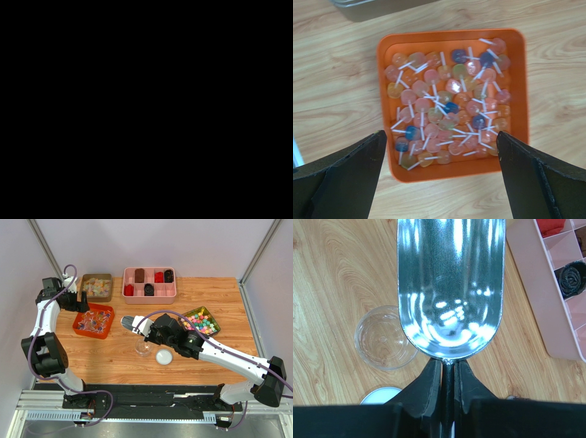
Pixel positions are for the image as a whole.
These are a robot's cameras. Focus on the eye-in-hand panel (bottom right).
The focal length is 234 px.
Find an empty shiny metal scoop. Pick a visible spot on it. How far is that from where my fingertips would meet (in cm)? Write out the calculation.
Where the fingertips would meet: at (445, 361), depth: about 14.9 cm
Empty shiny metal scoop: at (451, 276), depth: about 11.1 cm
Forward = object depth - fingertip depth = 11.1 - 14.9 = -3.8 cm
Right of the fingertips: about 0.3 cm
Down from the fingertips: about -4.5 cm
Straight-line distance = sqrt(forward^2 + right^2 + down^2) = sqrt((-3.8)^2 + 0.3^2 + (-4.5)^2) = 5.9 cm
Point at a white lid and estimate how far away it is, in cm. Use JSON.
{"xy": [380, 395], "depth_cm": 33.7}
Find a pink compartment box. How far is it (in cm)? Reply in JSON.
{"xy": [566, 341], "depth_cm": 43.0}
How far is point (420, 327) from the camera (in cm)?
11.4
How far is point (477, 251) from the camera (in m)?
0.111
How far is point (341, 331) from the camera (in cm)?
32.5
